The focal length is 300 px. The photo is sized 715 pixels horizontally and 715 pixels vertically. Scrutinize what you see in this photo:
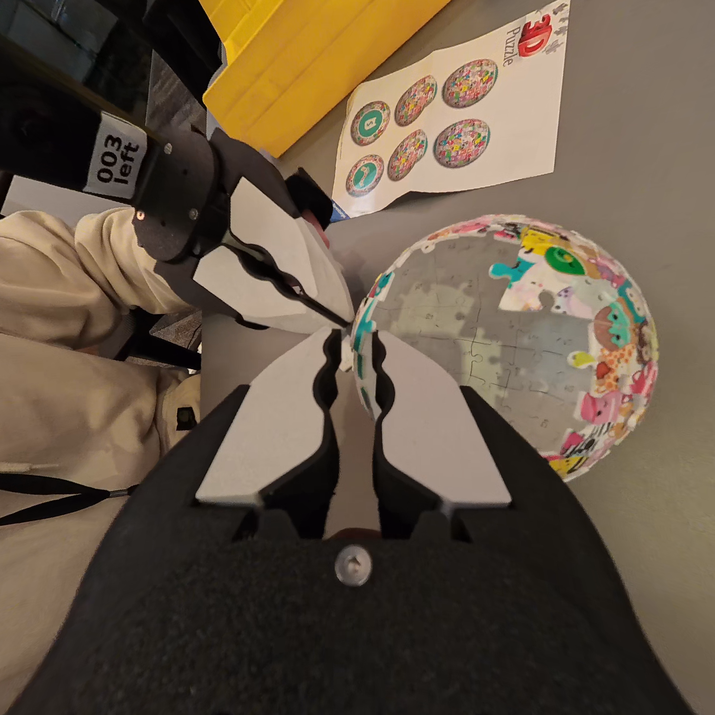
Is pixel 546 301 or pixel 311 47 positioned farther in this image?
pixel 311 47

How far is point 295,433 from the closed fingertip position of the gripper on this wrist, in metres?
0.074

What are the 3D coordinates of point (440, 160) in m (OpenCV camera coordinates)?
(0.072, -0.171, 0.261)

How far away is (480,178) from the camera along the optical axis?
0.243m

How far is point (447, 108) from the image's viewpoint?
0.267 meters

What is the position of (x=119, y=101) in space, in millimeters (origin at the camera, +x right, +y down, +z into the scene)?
(-2330, -2513, 2940)

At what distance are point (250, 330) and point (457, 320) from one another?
0.305 m

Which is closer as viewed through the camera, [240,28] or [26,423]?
[26,423]

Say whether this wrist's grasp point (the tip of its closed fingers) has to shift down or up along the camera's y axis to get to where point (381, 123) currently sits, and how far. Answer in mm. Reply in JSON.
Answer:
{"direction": "up", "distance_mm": 229}

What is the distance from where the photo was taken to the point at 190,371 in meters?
0.682

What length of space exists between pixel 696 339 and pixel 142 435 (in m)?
0.549

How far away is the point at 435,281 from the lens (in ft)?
0.375

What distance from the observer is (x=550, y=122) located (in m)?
0.223

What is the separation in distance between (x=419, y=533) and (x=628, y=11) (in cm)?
35.9

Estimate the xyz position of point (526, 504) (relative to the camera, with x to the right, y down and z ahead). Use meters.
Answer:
(0.035, 0.030, 0.062)

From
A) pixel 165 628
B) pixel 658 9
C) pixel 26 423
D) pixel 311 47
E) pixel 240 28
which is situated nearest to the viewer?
pixel 165 628

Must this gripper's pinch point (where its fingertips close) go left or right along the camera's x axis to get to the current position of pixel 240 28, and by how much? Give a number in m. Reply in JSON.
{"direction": "left", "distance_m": 0.157}

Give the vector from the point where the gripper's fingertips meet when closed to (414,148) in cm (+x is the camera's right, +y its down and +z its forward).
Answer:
(5.2, -17.9, 12.9)

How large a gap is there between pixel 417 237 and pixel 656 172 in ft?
0.505

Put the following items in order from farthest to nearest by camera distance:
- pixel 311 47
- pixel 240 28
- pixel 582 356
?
pixel 240 28, pixel 311 47, pixel 582 356

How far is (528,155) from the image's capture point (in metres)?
0.227

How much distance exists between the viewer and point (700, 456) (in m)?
0.155

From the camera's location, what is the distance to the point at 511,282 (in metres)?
0.099

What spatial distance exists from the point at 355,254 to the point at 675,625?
0.322 metres

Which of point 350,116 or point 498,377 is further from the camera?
point 350,116

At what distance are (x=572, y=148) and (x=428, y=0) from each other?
0.719 feet

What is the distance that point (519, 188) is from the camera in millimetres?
226
